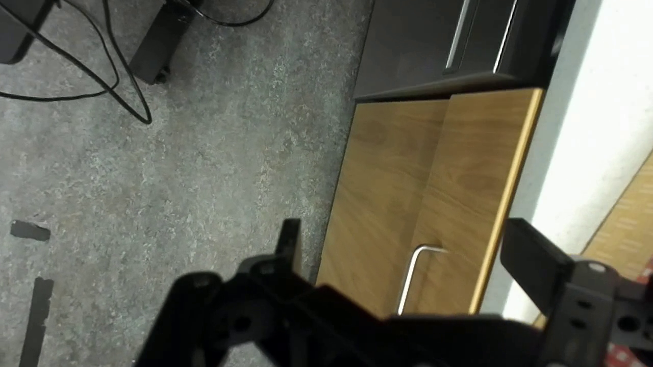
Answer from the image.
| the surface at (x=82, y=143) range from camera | 104.2 centimetres. |
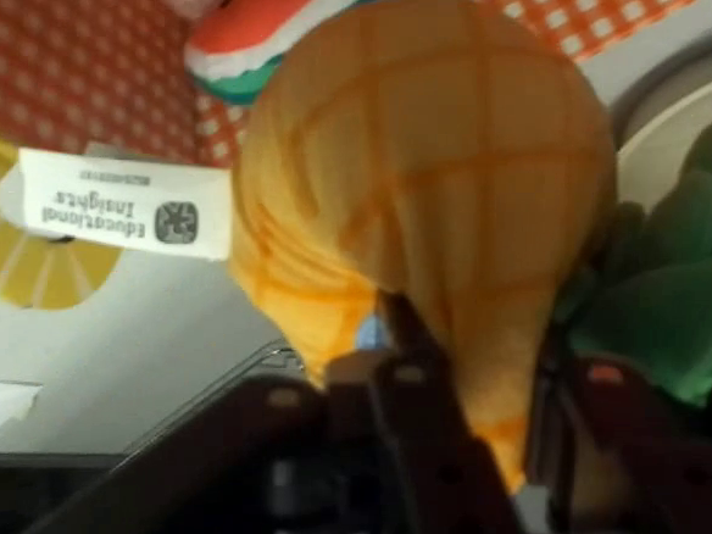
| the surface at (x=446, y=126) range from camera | 15.4 centimetres. |
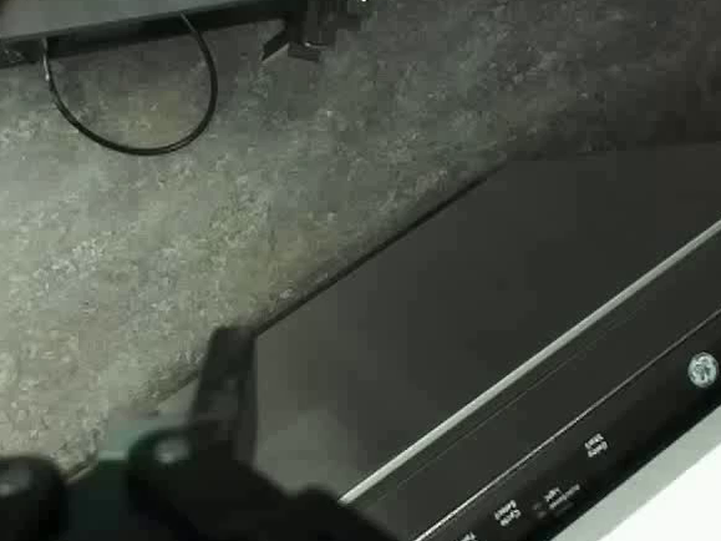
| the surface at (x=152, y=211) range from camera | 124.8 centimetres. |
